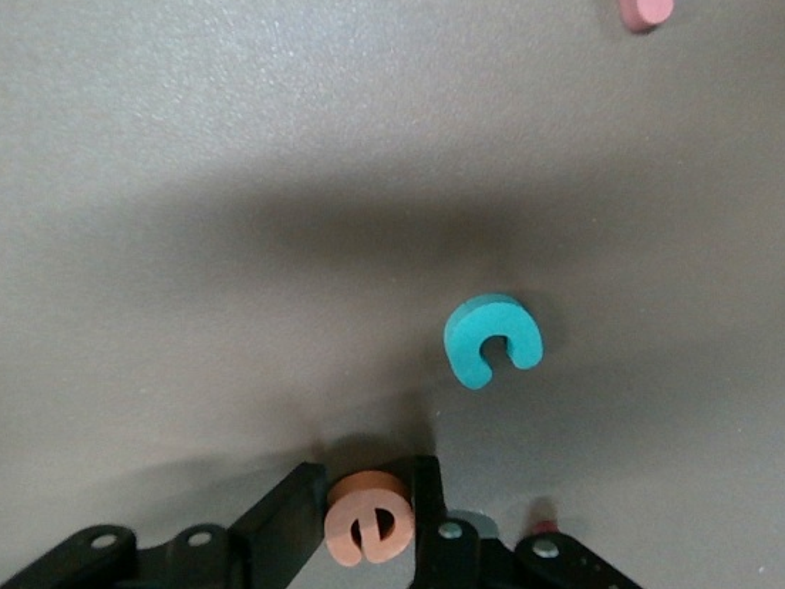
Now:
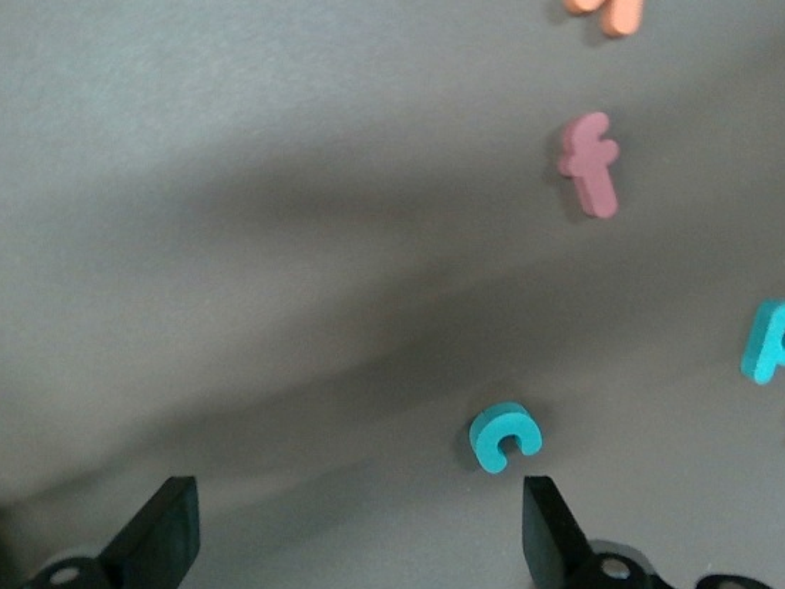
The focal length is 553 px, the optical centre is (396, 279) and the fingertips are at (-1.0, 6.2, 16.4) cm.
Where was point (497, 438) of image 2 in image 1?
[479, 338]
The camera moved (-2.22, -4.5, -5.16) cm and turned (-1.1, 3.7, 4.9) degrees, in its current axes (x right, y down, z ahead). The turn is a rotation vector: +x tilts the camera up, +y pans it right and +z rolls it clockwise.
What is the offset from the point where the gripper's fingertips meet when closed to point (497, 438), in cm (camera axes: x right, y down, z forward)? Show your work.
Match in image 1: (479, 338)
Lens distortion: small
Corrected for the turn = (479, 338) rotated by (1.1, -3.7, -4.9) degrees = (447, 321)
Disparity in y = 321 - 438 = -117 px
Pixels from centre = 321 - 279 = 42 px
Depth = (focal length * move down - pixels from centre * move ahead) / disparity = (553 * (-4.5) - 42 * (-5.16)) / (-117) = (-2488.5 - (-216.72)) / (-117) = -2271.78 / (-117) = 19.4 cm
Right of the camera = (x - centre x) * depth / focal length = (497 - 396) * 19.4 / 553 = 3.5 cm
Down from the camera = (y - centre y) * depth / focal length = (438 - 279) * 19.4 / 553 = 5.6 cm
From the fingertips = (right, down, depth) - fingertips = (3.5, 5.6, 19.4) - (-1.0, 6.2, 16.4) = (4.5, -0.6, 3.0) cm
Between the fingers? no
